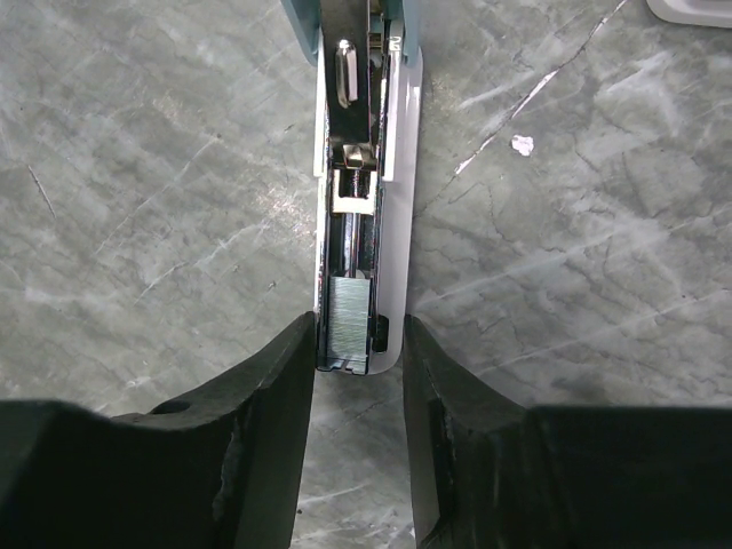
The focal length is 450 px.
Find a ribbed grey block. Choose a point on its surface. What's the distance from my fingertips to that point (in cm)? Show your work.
Where the fingertips would meet: pixel (358, 328), depth ≈ 14.9 cm
Ribbed grey block: pixel (349, 294), depth ≈ 13.2 cm
Forward = object depth - fingertip depth = 13.2 - 14.9 = -1.7 cm
Right of the fingertips ≈ -0.2 cm
Down from the fingertips ≈ -1.2 cm
Straight-line distance = √(forward² + right² + down²) = √((-1.7)² + (-0.2)² + (-1.2)²) = 2.1 cm
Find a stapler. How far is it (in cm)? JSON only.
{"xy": [361, 42], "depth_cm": 9.9}
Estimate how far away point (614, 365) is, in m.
0.144
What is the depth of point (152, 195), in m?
0.157
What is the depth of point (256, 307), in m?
0.159
